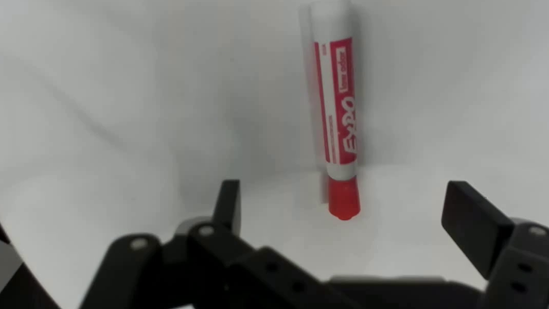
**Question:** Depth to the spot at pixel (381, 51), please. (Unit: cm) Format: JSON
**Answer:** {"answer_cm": 20.5}

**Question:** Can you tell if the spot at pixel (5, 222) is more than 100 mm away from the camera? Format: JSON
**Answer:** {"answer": true}

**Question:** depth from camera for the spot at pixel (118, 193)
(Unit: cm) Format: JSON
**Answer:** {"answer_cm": 23.1}

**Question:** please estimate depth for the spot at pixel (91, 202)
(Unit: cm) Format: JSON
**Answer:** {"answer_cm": 23.2}

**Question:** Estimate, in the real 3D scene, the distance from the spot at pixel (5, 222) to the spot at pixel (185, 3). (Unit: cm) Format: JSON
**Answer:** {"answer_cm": 17.7}

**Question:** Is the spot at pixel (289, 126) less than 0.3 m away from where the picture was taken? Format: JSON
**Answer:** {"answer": true}

